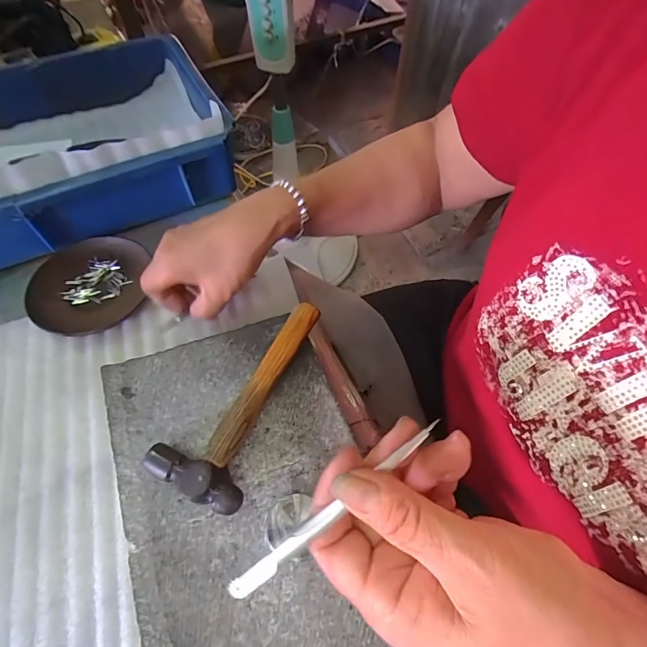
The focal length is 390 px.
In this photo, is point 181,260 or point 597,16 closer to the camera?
point 597,16

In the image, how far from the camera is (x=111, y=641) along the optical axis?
25.1cm

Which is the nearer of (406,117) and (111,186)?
(111,186)

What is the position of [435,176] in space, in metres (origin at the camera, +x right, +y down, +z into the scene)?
(0.102, -0.134, 0.360)

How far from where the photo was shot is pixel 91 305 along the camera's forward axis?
1.254 ft

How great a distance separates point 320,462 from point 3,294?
14.39 inches

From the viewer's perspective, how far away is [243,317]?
0.381m

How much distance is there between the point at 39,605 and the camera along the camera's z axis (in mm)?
263

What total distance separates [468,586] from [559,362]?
12.9 cm

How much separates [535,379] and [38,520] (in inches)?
13.96

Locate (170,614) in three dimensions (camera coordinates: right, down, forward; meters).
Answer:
(-0.084, 0.159, 0.216)

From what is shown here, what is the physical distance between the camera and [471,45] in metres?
0.852

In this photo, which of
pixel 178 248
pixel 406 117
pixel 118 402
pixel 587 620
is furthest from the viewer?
pixel 406 117

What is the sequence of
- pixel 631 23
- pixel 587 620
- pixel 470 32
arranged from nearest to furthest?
1. pixel 587 620
2. pixel 631 23
3. pixel 470 32

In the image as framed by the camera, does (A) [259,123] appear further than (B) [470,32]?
Yes

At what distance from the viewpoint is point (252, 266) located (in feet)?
1.039

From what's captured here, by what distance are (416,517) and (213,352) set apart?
197mm

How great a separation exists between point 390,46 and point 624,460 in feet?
6.058

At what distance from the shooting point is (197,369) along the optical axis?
291mm

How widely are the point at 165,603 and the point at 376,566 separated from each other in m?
0.136

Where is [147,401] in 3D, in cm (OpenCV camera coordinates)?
(-12.4, 5.5, 27.8)

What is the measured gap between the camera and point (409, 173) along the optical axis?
0.350 m

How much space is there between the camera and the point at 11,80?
52.2 centimetres
